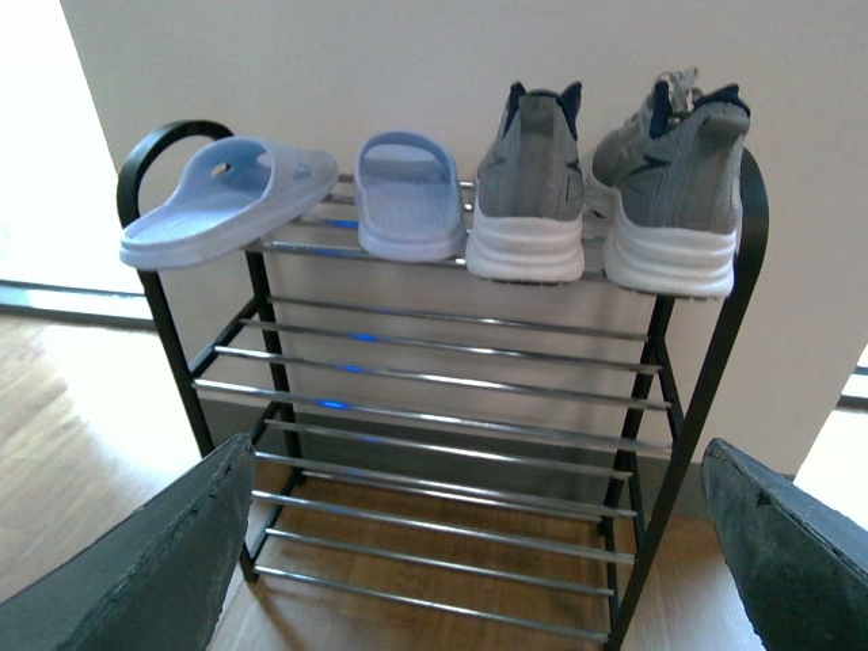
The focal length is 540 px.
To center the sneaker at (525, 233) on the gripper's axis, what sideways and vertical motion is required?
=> Right: 46 mm, then down: 42 mm
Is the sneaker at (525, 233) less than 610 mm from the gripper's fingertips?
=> Yes
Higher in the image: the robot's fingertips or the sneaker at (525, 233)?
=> The sneaker at (525, 233)
